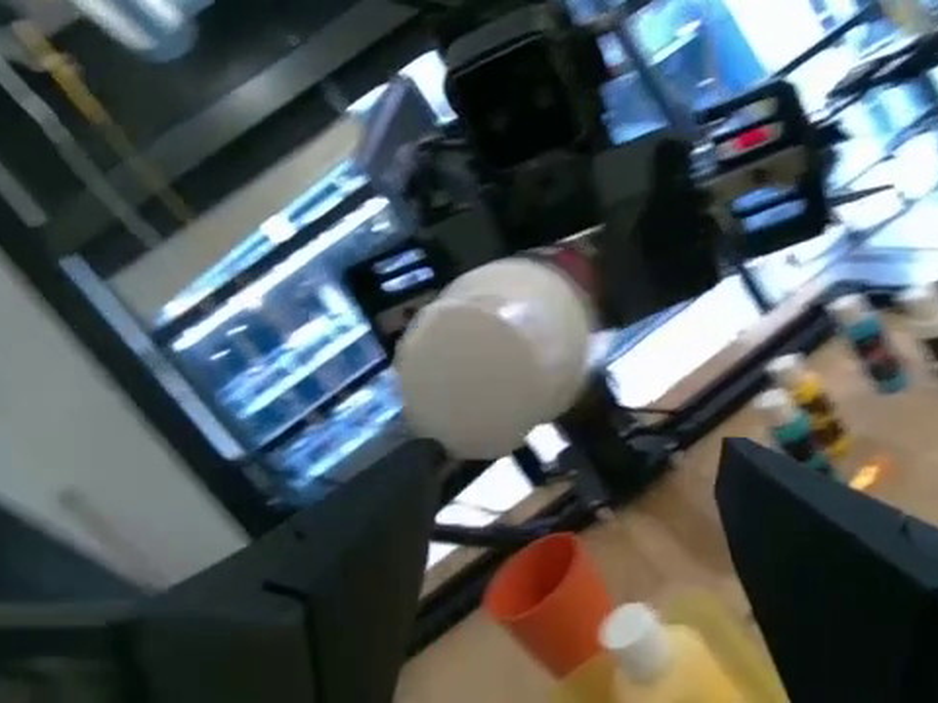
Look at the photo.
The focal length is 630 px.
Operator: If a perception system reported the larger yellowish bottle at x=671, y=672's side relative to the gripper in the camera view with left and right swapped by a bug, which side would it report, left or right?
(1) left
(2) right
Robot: 1
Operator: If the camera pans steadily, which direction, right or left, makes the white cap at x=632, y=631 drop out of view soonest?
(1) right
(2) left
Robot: 2
